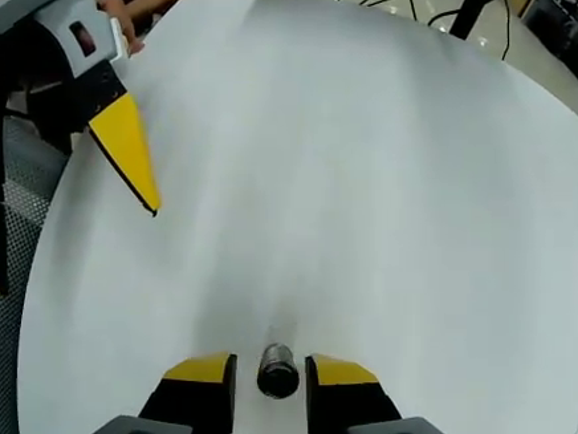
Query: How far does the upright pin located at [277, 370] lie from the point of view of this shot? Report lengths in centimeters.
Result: ~9.7 cm
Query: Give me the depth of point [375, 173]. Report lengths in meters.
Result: ~0.186 m
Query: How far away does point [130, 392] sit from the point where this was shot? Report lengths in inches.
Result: ~5.0 in
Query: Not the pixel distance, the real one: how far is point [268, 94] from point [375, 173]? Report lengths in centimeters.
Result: ~10.2 cm
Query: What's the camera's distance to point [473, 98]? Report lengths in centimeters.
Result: ~22.9 cm
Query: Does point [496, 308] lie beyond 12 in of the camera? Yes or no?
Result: No
